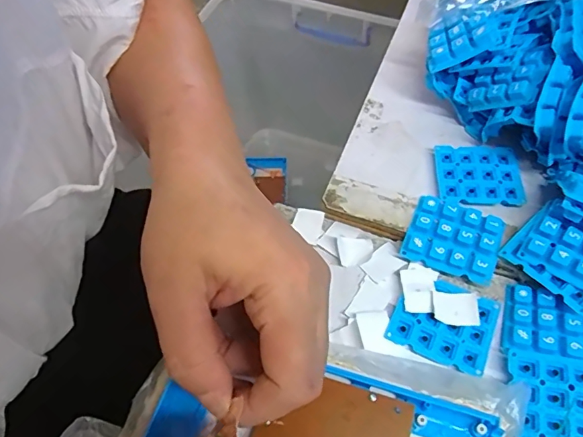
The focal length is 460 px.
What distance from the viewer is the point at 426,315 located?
28.2 cm

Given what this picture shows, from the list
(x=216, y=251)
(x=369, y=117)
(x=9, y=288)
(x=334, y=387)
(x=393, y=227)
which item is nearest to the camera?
(x=216, y=251)

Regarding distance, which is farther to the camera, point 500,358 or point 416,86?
point 416,86

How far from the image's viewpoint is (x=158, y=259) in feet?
0.635

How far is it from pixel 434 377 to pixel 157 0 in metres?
0.292

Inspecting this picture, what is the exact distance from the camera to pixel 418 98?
1.237 feet

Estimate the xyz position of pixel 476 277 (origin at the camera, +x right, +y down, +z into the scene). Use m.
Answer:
(0.118, 0.038, 0.289)

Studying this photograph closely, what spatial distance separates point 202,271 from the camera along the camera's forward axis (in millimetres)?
187

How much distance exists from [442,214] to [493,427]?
0.136 m

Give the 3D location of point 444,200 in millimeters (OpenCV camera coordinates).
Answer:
(105, -12, 312)

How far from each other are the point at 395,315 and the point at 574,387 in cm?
10.5

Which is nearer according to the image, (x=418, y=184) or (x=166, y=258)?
(x=166, y=258)

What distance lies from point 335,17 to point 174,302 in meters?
0.874

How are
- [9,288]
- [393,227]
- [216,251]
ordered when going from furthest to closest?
[393,227] → [9,288] → [216,251]

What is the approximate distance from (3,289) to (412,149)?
10.78 inches

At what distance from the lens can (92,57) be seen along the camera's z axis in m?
0.290

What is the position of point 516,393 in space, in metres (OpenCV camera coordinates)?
(0.120, 0.094, 0.241)

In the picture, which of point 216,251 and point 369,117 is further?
point 369,117

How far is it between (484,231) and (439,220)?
3.0cm

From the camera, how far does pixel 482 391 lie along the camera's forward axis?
239 mm

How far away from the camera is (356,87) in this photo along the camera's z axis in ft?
3.364

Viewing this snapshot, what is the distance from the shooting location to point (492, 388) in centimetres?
24.2

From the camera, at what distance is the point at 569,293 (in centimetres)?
27.1
